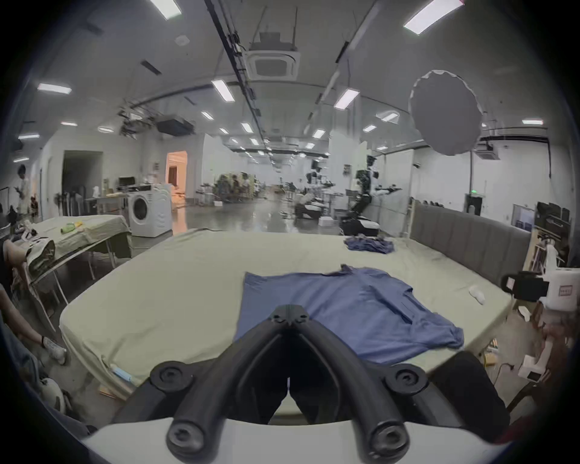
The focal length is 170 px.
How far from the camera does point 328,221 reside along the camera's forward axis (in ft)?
12.519

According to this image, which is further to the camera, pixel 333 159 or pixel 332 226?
pixel 333 159

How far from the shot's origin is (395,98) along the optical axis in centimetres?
478.4

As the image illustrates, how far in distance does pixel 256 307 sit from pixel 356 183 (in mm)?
3213

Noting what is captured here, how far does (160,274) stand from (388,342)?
31.13 inches

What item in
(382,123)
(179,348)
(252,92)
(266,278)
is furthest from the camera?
(382,123)

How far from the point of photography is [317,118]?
21.956ft

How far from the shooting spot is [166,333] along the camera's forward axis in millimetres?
295

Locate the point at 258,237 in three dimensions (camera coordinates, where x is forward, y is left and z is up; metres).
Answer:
(1.129, 0.211, -0.030)

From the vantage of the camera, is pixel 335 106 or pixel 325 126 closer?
pixel 335 106

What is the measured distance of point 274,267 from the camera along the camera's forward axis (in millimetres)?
716

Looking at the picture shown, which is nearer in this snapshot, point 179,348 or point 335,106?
point 179,348

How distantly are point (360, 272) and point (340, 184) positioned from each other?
6166 millimetres

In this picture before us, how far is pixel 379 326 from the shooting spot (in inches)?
15.11

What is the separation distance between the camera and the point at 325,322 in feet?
1.340

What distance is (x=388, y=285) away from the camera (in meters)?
0.595

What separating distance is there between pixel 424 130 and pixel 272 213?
14.208 feet

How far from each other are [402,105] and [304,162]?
5518mm

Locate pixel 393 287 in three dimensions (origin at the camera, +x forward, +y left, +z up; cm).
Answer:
(57.4, -40.8, -21.5)

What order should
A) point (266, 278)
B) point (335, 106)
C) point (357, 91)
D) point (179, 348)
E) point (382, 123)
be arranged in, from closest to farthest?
point (179, 348)
point (266, 278)
point (357, 91)
point (335, 106)
point (382, 123)

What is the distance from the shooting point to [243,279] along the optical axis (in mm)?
595

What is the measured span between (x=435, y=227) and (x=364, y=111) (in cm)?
795.6

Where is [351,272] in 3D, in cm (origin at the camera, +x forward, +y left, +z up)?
(68.3, -26.0, -16.6)
